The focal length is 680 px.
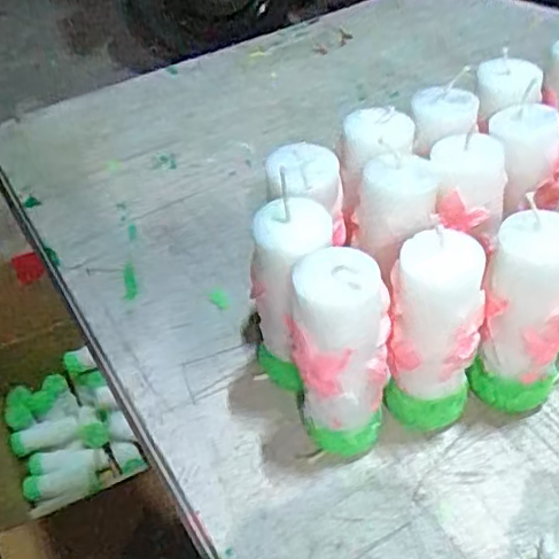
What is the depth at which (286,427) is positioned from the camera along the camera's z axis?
1.168 ft

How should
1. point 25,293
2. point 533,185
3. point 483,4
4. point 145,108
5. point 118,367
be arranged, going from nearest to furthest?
point 533,185, point 118,367, point 145,108, point 483,4, point 25,293

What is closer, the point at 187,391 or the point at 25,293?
the point at 187,391

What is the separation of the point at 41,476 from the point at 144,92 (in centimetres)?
79.9

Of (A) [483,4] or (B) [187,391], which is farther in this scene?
(A) [483,4]

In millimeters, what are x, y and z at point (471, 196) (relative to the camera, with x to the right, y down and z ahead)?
(94, -40, 334)

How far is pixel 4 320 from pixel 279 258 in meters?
1.041

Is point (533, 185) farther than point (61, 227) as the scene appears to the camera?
No

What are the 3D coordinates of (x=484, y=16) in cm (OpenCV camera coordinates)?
(20.2, -25.6, 68.1)

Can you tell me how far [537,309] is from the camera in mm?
300

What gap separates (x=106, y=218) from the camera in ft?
1.675

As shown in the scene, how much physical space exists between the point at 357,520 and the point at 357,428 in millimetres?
44

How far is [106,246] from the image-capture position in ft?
1.605

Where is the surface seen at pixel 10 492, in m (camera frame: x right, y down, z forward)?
(-0.468, 0.374, 1.203)

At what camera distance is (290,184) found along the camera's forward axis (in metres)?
0.324

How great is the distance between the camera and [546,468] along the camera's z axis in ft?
1.060

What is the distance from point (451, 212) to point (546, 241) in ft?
0.185

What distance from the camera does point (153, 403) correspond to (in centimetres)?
38.5

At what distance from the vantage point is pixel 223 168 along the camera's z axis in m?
0.536

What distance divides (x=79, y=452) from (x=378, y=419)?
98.1cm

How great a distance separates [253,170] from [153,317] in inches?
5.99

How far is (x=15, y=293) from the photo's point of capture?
1190 millimetres

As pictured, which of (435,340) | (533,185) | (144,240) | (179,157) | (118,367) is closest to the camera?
(435,340)
